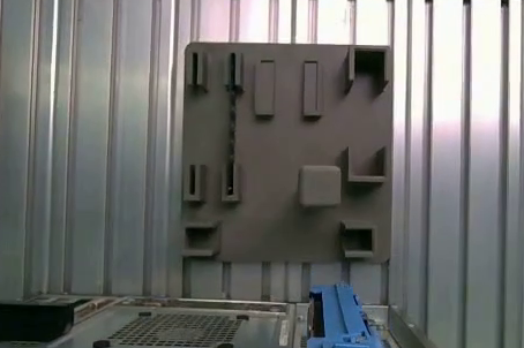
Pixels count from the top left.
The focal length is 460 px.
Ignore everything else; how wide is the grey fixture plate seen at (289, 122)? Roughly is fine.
approx. 20 centimetres
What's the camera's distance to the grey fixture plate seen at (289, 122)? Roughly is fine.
approx. 45 centimetres
